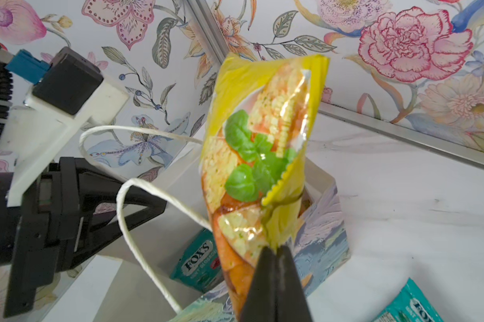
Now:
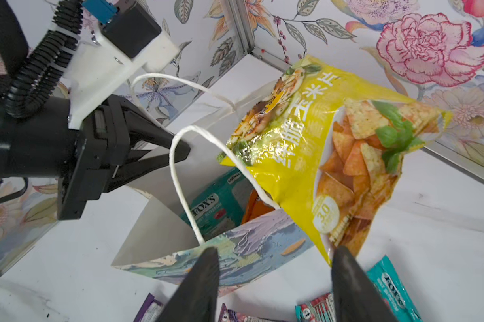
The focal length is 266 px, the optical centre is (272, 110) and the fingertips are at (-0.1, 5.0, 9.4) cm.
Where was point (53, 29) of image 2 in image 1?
out of view
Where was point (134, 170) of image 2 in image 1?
[103, 236]
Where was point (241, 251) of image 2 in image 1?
[232, 309]
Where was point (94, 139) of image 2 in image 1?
[34, 215]
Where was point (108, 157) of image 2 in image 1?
[55, 232]
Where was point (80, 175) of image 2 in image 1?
[20, 260]
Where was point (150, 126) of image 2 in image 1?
[112, 184]
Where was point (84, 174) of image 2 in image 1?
[25, 258]
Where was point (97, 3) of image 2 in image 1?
[24, 63]
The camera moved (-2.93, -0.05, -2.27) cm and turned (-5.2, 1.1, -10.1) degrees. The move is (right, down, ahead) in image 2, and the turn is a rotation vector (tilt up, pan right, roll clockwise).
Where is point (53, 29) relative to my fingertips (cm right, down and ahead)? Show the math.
Same point in image 1: out of view, so can't triangulate
Estimated depth ≈ 16.6 cm
Right of the camera ≈ -13.7 cm
Down from the camera ≈ -4.7 cm
From the fingertips = (right, down, depth) − fingertips = (-13.7, -4.7, 16.6) − (-0.1, 5.0, 9.4) = (-13.6, -9.7, 7.2) cm
Between the fingers? no
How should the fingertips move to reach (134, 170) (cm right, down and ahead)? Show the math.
Same point in image 1: (103, 236)
Lens distortion: small
With the camera's turn undone = (103, 236) rotated by (5.2, -1.1, 10.1) degrees = (84, 178)
Disparity in x = 84 − 134 = -50 px
Pixels from centre = 84 − 272 = -188 px
Depth = (focal length × move right − pixels from centre × move ahead) / disparity = (266 × (-2.93) − (-188) × (-2.27)) / (-50) = (-779.38 − 426.76) / (-50) = -1206.14 / (-50) = 24.1 cm
Right of the camera ≈ -12.5 cm
Down from the camera ≈ 5.2 cm
From the fingertips = (right, down, depth) − fingertips = (-12.5, 5.2, 24.1) − (-0.1, 5.0, 9.4) = (-12.4, 0.2, 14.7) cm
Between the fingers? no
